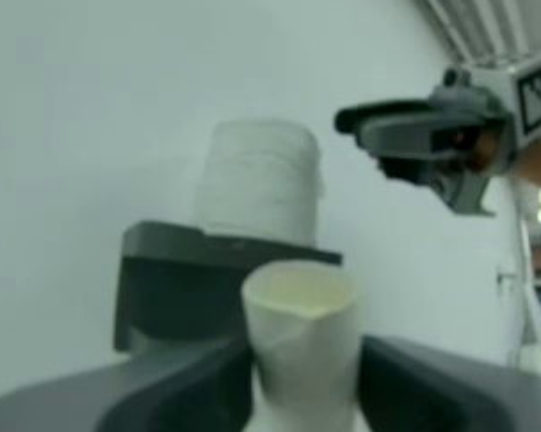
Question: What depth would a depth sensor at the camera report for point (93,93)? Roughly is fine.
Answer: 8 inches

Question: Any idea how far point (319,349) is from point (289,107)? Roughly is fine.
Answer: 14 inches

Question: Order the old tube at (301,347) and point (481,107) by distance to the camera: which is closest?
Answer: the old tube at (301,347)

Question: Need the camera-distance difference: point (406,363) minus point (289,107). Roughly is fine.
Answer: -12 inches

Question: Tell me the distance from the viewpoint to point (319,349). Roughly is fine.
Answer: 3 inches

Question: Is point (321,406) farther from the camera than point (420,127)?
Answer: no

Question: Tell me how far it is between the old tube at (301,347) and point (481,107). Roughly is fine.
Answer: 9 inches

